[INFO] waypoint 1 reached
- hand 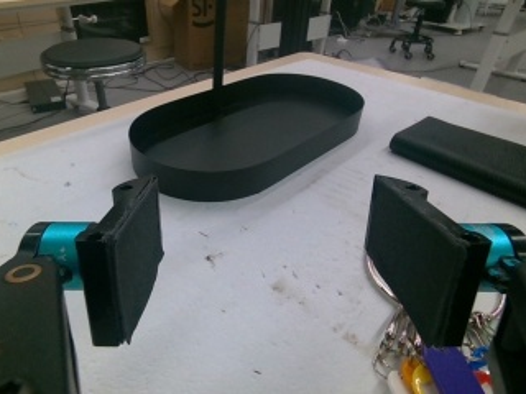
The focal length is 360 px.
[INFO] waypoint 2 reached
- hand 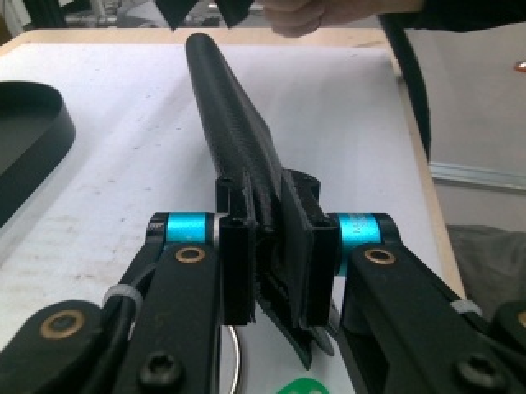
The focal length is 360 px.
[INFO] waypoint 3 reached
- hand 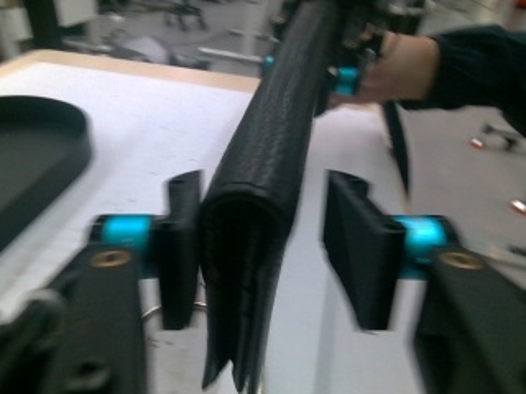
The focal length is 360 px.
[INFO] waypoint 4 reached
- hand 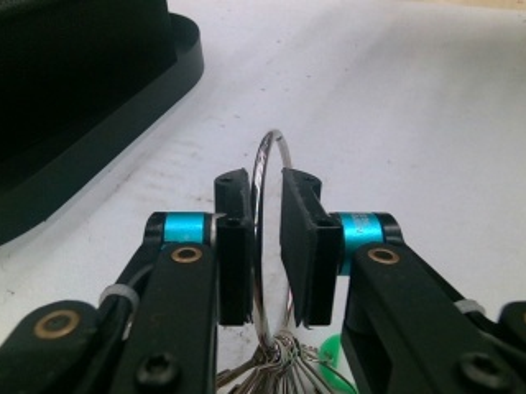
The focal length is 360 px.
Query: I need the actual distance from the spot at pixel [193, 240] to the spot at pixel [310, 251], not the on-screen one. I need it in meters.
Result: 0.027 meters
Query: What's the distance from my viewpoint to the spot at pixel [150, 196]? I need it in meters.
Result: 0.218 meters
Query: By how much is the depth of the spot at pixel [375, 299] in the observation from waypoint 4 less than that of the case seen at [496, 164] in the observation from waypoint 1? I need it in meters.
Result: 0.283 meters
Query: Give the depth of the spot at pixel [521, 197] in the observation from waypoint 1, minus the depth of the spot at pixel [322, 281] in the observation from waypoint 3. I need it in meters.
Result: 0.079 meters
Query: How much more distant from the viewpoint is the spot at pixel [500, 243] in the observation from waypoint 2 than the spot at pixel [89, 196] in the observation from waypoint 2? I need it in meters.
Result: 0.102 meters
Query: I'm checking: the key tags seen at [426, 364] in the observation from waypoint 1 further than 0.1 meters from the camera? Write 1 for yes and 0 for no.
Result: 1
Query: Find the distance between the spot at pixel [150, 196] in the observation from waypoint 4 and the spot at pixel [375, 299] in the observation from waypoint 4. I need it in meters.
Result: 0.179 meters
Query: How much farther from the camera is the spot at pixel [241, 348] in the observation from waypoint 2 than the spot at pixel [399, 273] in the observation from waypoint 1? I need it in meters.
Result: 0.081 meters
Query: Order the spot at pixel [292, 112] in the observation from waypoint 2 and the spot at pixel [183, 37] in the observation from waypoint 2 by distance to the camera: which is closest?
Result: the spot at pixel [292, 112] in the observation from waypoint 2
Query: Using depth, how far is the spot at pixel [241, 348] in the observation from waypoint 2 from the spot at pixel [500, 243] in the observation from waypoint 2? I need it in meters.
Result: 0.298 meters
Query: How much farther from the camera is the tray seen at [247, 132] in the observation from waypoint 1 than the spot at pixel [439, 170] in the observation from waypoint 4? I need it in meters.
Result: 0.182 meters
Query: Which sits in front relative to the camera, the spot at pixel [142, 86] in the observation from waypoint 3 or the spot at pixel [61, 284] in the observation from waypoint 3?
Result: the spot at pixel [61, 284] in the observation from waypoint 3
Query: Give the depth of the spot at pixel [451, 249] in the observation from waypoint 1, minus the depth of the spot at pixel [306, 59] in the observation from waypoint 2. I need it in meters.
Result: -0.335 meters
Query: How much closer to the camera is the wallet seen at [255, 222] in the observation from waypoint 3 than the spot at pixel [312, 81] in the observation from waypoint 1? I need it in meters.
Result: 0.411 meters
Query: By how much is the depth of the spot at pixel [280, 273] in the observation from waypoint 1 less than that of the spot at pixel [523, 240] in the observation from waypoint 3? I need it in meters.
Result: 1.268 meters
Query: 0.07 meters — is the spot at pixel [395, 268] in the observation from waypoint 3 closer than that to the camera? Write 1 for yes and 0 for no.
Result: 0
